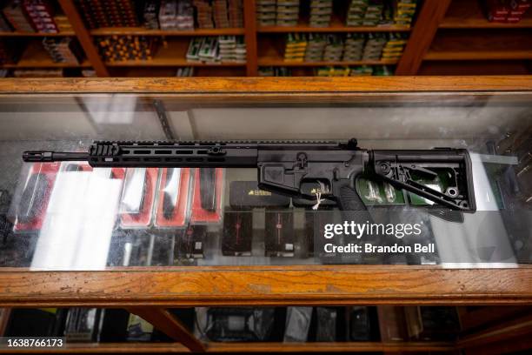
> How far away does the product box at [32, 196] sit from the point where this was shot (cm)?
about 90.4 cm
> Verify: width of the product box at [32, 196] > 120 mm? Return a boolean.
false
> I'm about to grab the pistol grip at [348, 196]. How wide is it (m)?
about 0.046 m
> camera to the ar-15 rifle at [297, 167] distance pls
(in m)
about 0.917 m
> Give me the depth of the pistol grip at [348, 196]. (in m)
about 0.877 m
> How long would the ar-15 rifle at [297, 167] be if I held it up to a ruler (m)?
about 0.945 m
